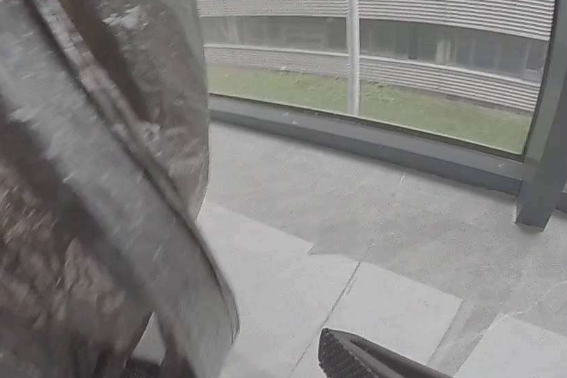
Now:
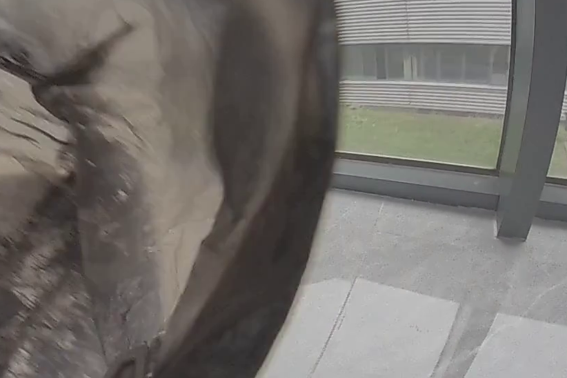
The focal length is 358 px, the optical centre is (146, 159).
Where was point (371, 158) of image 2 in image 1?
[396, 128]
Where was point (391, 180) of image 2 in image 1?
[414, 152]
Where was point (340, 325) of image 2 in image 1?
[348, 291]
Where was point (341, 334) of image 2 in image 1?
[348, 300]
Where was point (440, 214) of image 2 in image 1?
[460, 193]
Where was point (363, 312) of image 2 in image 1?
[373, 280]
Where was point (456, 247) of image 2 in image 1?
[473, 228]
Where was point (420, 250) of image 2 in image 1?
[436, 226]
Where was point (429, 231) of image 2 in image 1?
[447, 208]
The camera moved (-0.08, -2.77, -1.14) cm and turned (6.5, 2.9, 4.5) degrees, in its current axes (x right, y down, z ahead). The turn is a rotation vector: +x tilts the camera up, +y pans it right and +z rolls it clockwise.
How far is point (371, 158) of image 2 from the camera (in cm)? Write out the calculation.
Match in image 1: (396, 128)
Lens distortion: too large to triangulate
Depth by eye: about 75.9 cm
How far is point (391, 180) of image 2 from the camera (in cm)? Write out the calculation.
Match in image 1: (414, 152)
Lens distortion: too large to triangulate
Depth by eye: about 68.9 cm
